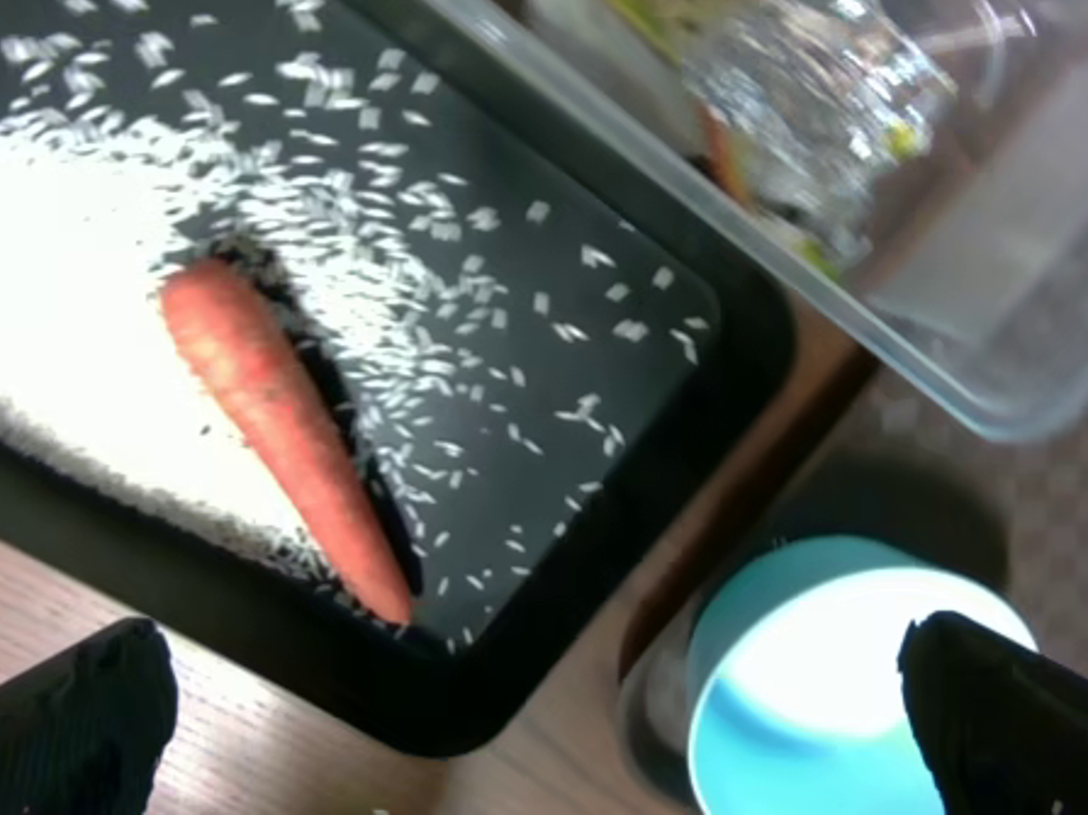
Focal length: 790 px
Question: To get rid of the light-blue cup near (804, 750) with a single half-width crop, which side should I cut away, right or left?
Answer: right

Question: Tearing strips off a print of this image starting at its bottom, which of the carrot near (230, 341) or the light-blue cup is torn away first?
Answer: the light-blue cup

Question: If the arm on the image's right takes whichever of the two is further right, which does it take, the carrot or the light-blue cup?
Answer: the light-blue cup

Question: If the carrot gets towed away from the middle of the image, which side goes first, right or left?
Answer: left

Question: Rotate this image 180 degrees: would the light-blue cup then appear higher than the carrot?
Answer: yes

